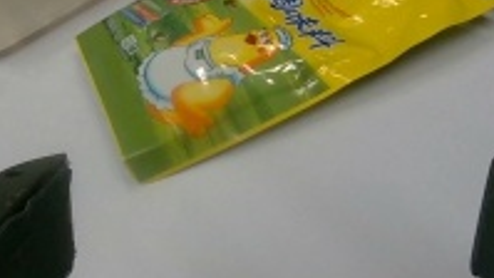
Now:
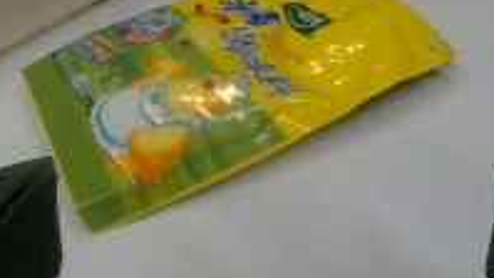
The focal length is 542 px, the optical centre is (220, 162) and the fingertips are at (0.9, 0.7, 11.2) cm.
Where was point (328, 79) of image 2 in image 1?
[371, 30]
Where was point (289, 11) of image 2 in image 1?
out of view
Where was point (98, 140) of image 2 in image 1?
[145, 95]
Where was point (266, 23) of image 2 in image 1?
out of view
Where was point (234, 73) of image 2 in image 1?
[277, 28]
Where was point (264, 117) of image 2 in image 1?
[306, 69]
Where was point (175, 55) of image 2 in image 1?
[218, 14]
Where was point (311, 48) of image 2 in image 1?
[356, 1]
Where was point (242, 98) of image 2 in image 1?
[284, 51]
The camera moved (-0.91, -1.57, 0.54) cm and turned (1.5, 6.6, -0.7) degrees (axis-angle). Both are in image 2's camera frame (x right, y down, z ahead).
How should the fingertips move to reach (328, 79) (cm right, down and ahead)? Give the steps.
Same point in image 1: (371, 30)
Lens distortion: small
With the camera's turn undone = (371, 30) rotated by (-1.5, -6.6, 0.7) degrees = (306, 49)
Shift in y = 49 − 79 = -30 px
Pixels from centre = 49 − 162 = -113 px
Depth = (focal length × move down − pixels from centre × move ahead) ÷ shift = (542 × (-1.57) − (-113) × 0.54) ÷ (-30) = (-850.94 − (-61.02)) ÷ (-30) = -789.92 ÷ (-30) = 26.3 cm
Right of the camera = (x − centre x) × depth ÷ focal length = (328 − 220) × 26.3 ÷ 542 = 5.2 cm
Down from the camera = (y − centre y) × depth ÷ focal length = (79 − 162) × 26.3 ÷ 542 = -4.0 cm
Offset = (right, down, depth) − fingertips = (5.2, -4.0, 26.3) − (0.9, 0.7, 11.2) = (4.3, -4.7, 15.1) cm
If I closed now, would that point be between the fingertips? no
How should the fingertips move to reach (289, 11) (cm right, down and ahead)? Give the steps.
Same point in image 1: out of view, so can't triangulate
Depth ≈ 30.8 cm
Right of the camera = (x − centre x) × depth ÷ focal length = (289 − 220) × 30.8 ÷ 542 = 3.9 cm
Down from the camera = (y − centre y) × depth ÷ focal length = (11 − 162) × 30.8 ÷ 542 = -8.6 cm
Offset = (right, down, depth) − fingertips = (3.9, -8.6, 30.8) − (0.9, 0.7, 11.2) = (3.0, -9.3, 19.6) cm
If I closed now, would that point be between the fingertips? no
